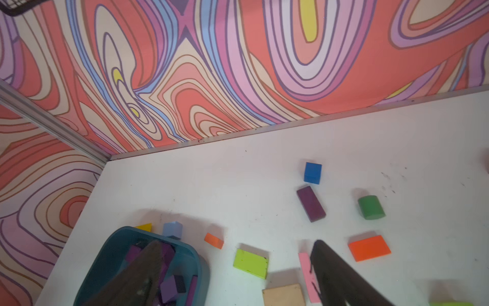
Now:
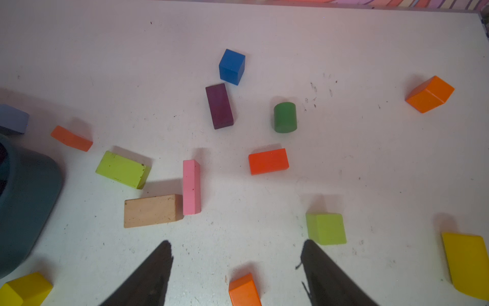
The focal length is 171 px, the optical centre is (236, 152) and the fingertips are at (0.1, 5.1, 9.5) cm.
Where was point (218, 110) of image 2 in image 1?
[311, 207]
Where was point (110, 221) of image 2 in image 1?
out of view
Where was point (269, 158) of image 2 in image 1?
[369, 245]
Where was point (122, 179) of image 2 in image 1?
[252, 271]
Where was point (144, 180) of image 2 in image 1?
[267, 271]
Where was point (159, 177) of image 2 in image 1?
[277, 267]
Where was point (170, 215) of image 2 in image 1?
[300, 303]
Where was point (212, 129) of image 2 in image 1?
[309, 223]
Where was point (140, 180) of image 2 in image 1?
[266, 272]
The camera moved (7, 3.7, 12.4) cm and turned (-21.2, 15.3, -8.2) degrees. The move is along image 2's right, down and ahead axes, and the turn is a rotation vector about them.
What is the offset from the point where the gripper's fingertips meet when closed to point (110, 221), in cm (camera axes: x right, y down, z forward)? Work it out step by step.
In image 1: out of view, so can't triangulate
Depth by eye ≈ 22.4 cm
Right of the camera ≈ -16.4 cm
Down from the camera ≈ 8.4 cm
From the fingertips = (right, down, depth) - fingertips = (-16.4, 8.4, 22.4) - (0.1, 5.1, 9.5) = (-16.5, 3.3, 12.9) cm
Between the fingers? no
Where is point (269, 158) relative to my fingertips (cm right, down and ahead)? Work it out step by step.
In image 1: (369, 245)
Lens distortion: small, but non-square pixels can throw off triangulation
Depth by eye ≈ 23.1 cm
Right of the camera = (x - centre x) × depth / focal length = (269 - 236) × 23.1 / 171 = 4.5 cm
Down from the camera = (y - centre y) × depth / focal length = (158 - 152) × 23.1 / 171 = 0.8 cm
From the fingertips = (right, down, depth) - fingertips = (4.5, 0.8, 23.1) - (0.1, 5.1, 9.5) = (4.4, -4.3, 13.6) cm
Between the fingers? no
